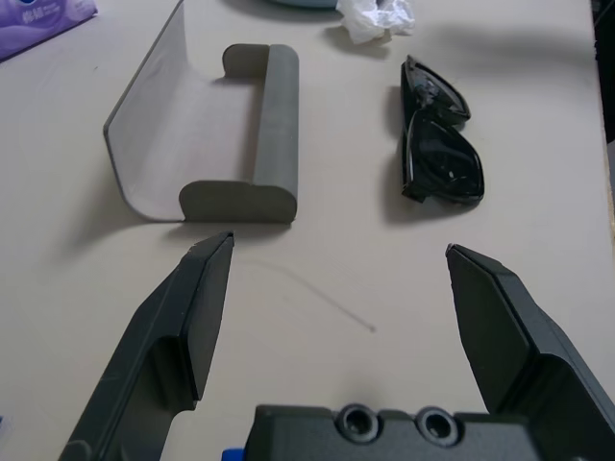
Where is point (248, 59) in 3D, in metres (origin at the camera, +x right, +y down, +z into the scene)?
(-0.045, -0.132, 0.287)

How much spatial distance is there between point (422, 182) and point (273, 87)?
11.3 cm

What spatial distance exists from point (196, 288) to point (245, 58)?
0.24 metres

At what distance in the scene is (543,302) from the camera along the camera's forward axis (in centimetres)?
18.2

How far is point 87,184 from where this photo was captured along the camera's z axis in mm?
219

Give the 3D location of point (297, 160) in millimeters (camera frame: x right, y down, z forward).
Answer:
(-6, -42, 219)

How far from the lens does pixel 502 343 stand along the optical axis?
0.292 ft

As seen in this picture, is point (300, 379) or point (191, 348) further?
point (300, 379)

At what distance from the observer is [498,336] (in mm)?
91

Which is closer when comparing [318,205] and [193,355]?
[193,355]

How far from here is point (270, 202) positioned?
0.636 feet

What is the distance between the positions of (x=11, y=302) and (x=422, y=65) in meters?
0.30

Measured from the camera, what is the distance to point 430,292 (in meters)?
0.18

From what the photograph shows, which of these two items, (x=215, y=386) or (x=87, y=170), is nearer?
(x=215, y=386)

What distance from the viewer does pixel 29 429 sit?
0.14m

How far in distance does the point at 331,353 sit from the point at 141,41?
327 mm

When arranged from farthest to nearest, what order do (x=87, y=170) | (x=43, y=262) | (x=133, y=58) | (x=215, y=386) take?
(x=133, y=58) > (x=87, y=170) > (x=43, y=262) > (x=215, y=386)

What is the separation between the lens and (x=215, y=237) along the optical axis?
12.0 centimetres

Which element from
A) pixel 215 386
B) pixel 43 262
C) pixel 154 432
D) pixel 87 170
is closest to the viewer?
pixel 154 432

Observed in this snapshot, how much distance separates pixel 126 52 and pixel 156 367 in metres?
0.33

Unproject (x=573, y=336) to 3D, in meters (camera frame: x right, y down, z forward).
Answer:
(0.121, 0.047, 0.171)

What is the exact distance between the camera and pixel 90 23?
357 mm

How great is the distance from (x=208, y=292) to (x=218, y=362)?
7.1 centimetres
